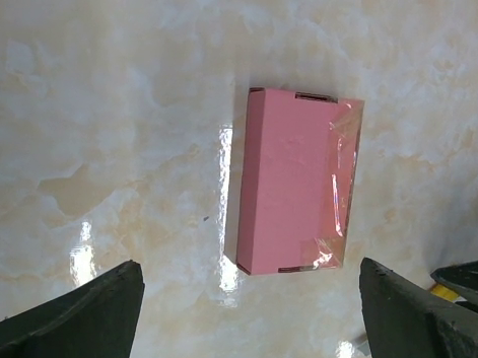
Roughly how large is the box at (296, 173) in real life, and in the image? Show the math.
Actual size ≈ 12.6 cm
Edges: (285, 272), (306, 94)
Apparent size = √((306 - 285)² + (272 - 94)²) = 179 px
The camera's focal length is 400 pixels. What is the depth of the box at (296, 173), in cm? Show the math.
Distance from the camera = focal length × actual size / apparent size = 400 × 12.6 / 179 = 28.2 cm
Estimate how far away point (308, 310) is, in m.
0.34
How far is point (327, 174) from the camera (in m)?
0.29
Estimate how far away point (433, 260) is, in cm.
39.9
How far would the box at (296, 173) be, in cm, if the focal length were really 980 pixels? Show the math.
Distance from the camera = focal length × actual size / apparent size = 980 × 12.6 / 179 = 69.0 cm
